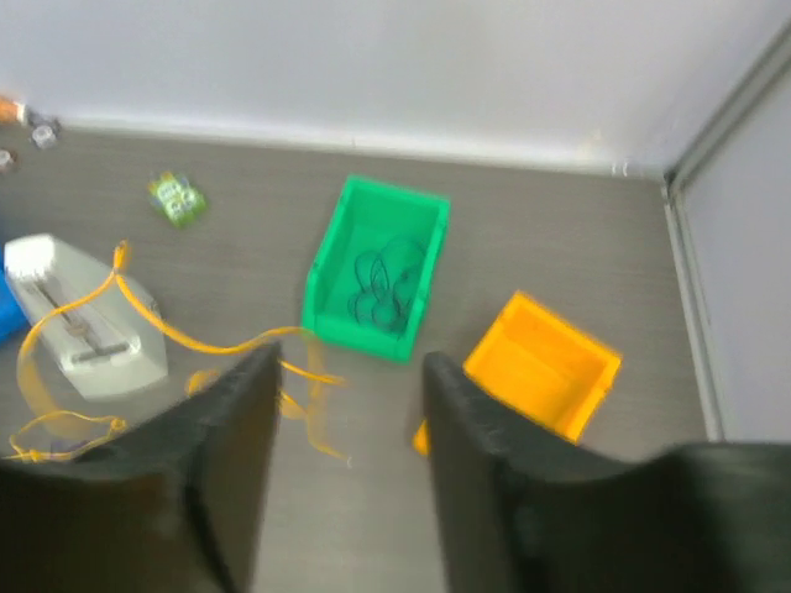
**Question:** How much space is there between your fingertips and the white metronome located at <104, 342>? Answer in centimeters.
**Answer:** about 44.2 centimeters

